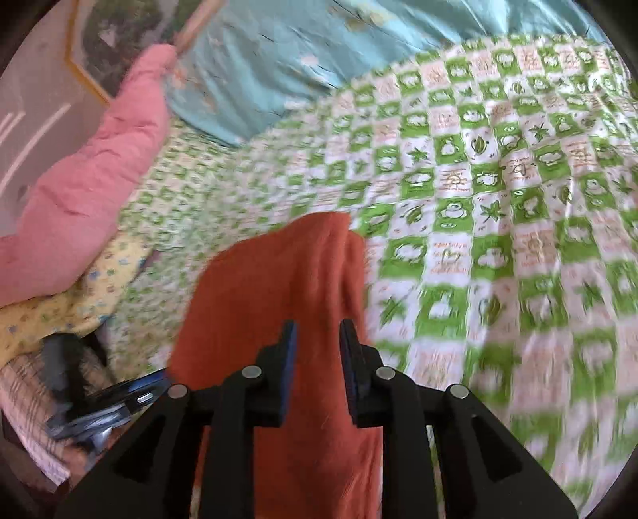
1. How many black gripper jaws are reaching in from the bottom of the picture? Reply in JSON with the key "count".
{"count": 2}
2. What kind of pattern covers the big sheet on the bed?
green and white checks with small printed motifs
3. How far from the camera would you say pixel (505, 338) is? Reply in plain English.
Approximately 12.0 cm.
4. Depth estimate for pixel (370, 206), please. Reply in plain English.
25.5 cm.
5. Work out how much farther pixel (408, 191) lies from the camera than the orange cloth at (279, 280) does. Reply in plain English.
Close to 4.4 cm.
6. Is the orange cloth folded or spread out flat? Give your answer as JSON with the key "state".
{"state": "folded"}
